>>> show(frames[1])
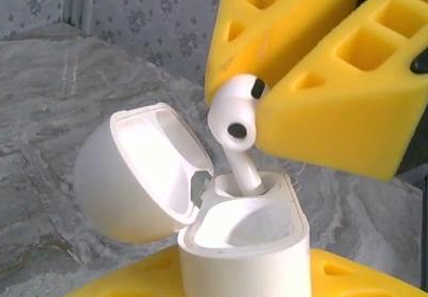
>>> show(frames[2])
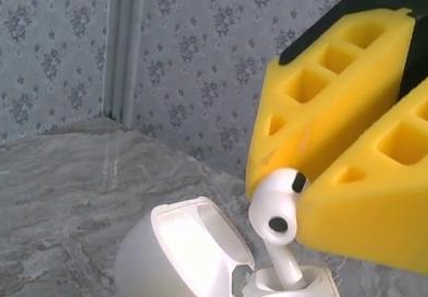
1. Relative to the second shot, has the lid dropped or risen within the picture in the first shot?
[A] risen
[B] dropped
A
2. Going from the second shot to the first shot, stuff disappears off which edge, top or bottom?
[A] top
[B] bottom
A
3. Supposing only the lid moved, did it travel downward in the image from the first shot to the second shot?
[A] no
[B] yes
B
